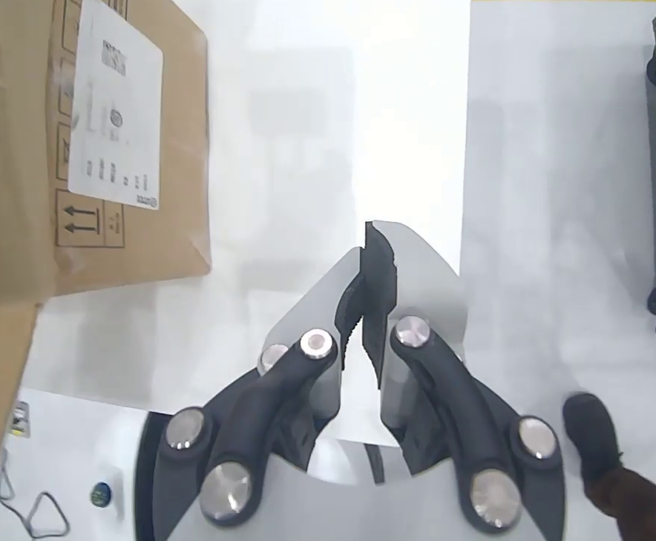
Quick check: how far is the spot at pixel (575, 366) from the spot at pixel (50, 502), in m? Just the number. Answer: 1.683
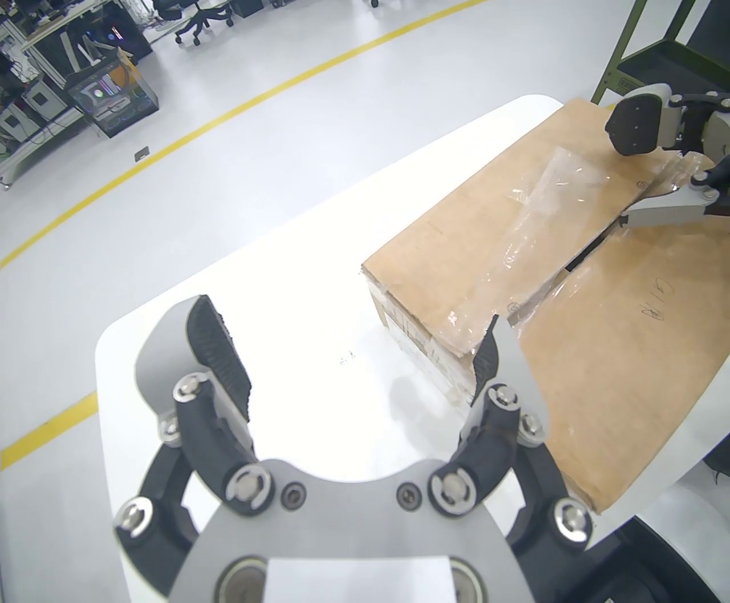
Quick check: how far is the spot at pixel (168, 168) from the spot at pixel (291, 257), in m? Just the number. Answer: 1.793
